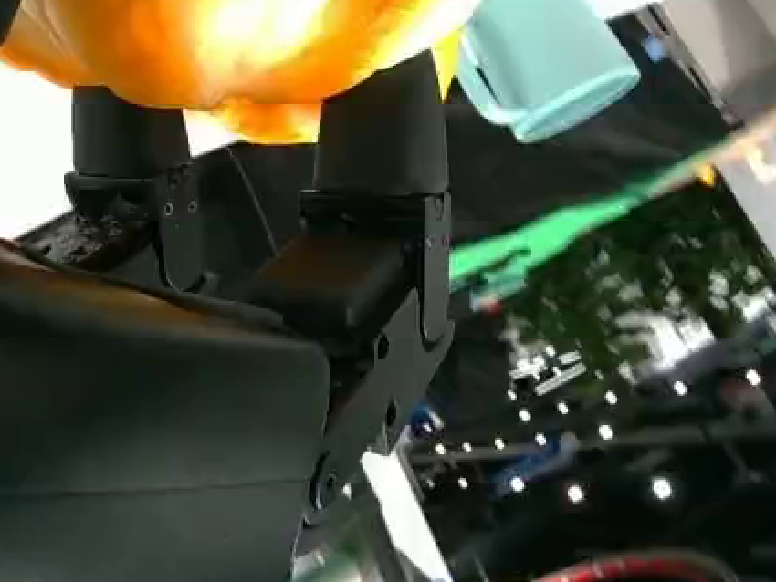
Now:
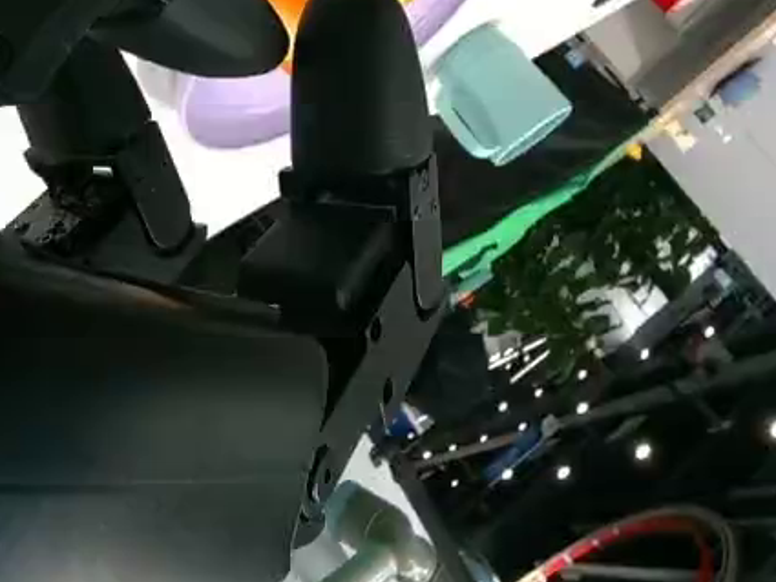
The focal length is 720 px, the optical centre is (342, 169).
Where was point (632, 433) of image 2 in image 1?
[653, 467]
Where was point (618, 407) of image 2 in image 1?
[643, 438]
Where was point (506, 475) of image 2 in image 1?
[516, 484]
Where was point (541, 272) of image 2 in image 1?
[581, 287]
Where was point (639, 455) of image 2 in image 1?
[657, 491]
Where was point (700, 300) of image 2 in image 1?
[749, 344]
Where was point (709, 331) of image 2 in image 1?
[754, 378]
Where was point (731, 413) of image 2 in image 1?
[763, 467]
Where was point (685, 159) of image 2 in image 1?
[761, 193]
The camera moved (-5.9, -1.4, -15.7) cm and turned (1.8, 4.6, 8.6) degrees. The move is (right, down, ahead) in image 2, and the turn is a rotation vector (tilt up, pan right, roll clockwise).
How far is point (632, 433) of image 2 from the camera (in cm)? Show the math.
Same point in image 1: (653, 467)
Lens distortion: small
With the camera's turn undone = (653, 467) rotated by (-1.8, -4.6, -8.6) degrees = (631, 439)
Shift in y = 439 − 433 = 6 px, too small to triangulate
Depth ≈ 491.6 cm
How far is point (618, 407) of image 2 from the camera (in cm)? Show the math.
Same point in image 1: (643, 438)
Lens distortion: small
With the camera's turn undone = (643, 438) rotated by (-1.8, -4.6, -8.6) degrees = (617, 412)
Shift in y = 412 − 407 = 5 px, too small to triangulate
Depth ≈ 490.6 cm
